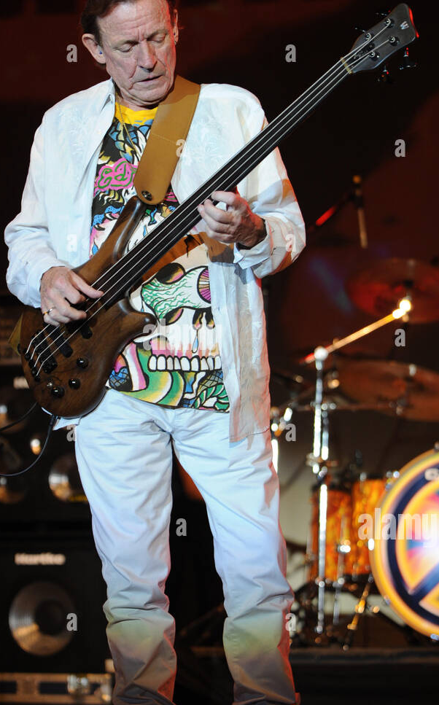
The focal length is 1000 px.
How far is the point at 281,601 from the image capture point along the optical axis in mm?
2258

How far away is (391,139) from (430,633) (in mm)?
2412

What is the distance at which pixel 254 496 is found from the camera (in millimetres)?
2276

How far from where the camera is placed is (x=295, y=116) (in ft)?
7.22

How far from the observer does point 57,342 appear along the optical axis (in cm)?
235

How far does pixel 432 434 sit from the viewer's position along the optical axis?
4.94 m

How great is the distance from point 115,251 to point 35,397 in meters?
0.41

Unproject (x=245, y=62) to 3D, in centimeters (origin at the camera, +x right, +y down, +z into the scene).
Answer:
(13, -144, 501)

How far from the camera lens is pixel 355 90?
5036 mm

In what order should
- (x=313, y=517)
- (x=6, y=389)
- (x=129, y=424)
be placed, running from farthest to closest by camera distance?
(x=313, y=517) → (x=6, y=389) → (x=129, y=424)

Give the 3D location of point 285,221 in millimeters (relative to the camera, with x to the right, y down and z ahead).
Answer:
(153, -303, 2334)

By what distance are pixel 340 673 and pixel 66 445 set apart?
1.27 m

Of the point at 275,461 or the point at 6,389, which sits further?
the point at 275,461

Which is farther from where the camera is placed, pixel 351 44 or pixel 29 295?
pixel 351 44

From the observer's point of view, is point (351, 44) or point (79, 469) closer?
point (79, 469)

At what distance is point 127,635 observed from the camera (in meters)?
2.29

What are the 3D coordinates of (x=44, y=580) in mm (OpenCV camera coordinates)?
(-648, 843, 3658)

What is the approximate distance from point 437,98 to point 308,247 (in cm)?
96

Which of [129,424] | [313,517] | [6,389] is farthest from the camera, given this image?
[313,517]

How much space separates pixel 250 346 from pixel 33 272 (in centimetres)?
55

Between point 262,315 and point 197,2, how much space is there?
295 cm

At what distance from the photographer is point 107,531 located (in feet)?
7.66

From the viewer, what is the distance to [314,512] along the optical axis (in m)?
4.44
